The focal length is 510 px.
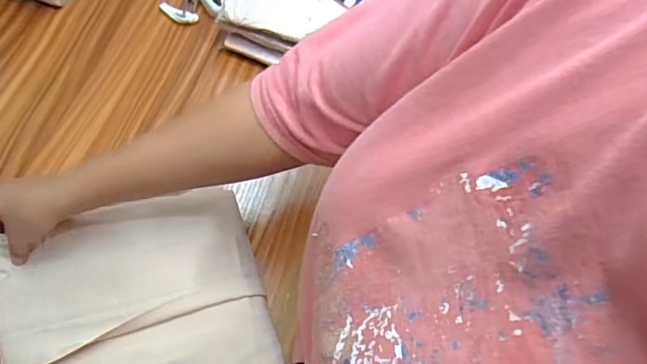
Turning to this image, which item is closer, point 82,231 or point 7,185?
point 7,185

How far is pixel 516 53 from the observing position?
0.733 ft

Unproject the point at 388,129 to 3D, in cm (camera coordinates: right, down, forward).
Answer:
(3.1, -2.6, 26.9)

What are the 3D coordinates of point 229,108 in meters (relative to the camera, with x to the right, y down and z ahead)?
(-0.074, -0.056, 0.387)

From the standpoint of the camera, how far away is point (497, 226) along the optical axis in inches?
8.71

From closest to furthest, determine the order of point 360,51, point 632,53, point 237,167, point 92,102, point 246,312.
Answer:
point 632,53, point 360,51, point 237,167, point 246,312, point 92,102

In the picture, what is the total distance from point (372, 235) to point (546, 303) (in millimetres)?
87

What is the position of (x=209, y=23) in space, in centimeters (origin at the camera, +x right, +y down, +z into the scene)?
(-14.6, -19.9, 63.4)

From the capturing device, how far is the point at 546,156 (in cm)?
20.8

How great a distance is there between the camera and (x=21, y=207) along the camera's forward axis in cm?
41.2

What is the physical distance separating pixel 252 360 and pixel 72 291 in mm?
182

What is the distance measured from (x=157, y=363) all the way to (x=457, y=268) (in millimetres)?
301

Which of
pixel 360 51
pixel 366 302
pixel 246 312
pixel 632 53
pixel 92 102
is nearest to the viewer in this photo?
pixel 632 53

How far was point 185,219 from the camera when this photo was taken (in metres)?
0.49

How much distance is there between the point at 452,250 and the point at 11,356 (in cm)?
40.0

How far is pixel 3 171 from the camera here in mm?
500

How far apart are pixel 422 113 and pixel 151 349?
0.32 m

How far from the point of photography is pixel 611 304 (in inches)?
7.29

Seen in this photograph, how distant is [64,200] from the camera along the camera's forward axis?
0.41m

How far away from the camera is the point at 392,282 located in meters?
0.26

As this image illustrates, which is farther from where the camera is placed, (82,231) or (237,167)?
(82,231)

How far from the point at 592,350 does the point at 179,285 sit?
0.35 meters

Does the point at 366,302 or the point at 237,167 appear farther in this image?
the point at 237,167
